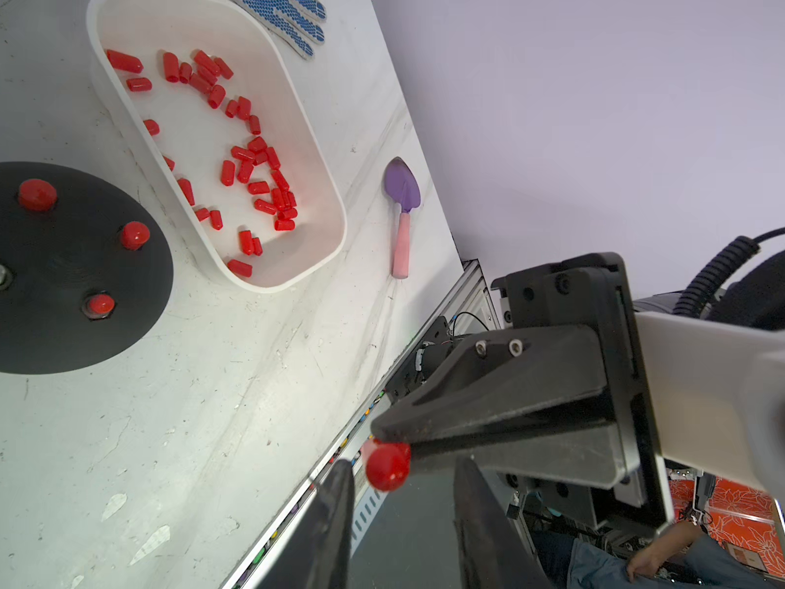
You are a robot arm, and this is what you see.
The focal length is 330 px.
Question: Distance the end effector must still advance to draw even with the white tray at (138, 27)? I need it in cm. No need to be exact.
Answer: 28 cm.

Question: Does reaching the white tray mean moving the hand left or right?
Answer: Left.

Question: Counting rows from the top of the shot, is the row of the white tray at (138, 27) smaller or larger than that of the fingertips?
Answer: Smaller.

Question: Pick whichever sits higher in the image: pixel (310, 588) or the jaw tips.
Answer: The jaw tips.

